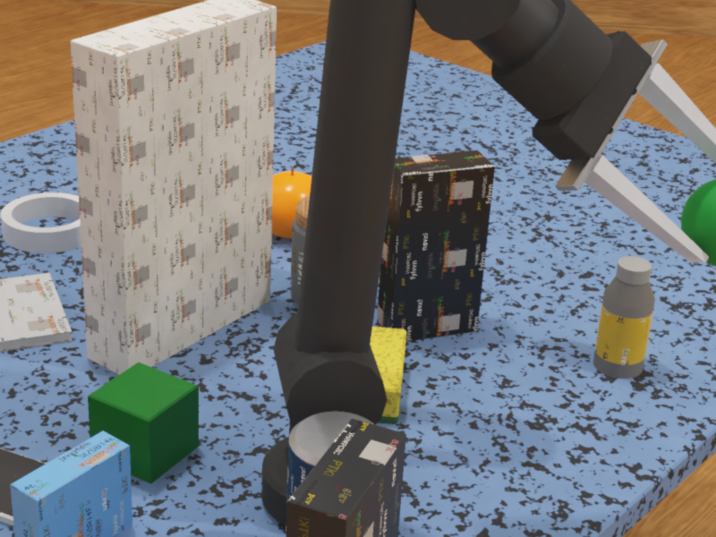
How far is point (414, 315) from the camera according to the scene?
1.236 metres

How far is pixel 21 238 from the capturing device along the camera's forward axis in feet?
4.477

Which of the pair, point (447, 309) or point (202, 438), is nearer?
point (202, 438)

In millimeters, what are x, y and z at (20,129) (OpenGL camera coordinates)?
(-903, 372, -3525)

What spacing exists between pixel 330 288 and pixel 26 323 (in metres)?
0.424

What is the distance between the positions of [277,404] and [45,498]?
0.284m

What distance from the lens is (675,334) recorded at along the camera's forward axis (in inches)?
50.61

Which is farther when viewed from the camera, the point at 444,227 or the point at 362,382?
the point at 444,227

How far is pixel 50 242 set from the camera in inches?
53.68

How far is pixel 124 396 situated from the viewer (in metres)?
1.032

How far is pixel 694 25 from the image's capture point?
4548 mm

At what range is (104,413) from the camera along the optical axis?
1.030m

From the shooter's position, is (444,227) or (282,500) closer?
(282,500)

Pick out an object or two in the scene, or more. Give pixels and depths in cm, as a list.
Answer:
- block (148, 418): 100.8 cm

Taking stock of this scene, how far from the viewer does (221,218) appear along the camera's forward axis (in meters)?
1.197

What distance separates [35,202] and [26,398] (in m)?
0.356

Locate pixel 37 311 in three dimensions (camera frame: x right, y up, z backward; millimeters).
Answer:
(-302, -41, -1241)

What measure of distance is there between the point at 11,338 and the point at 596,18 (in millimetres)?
3653
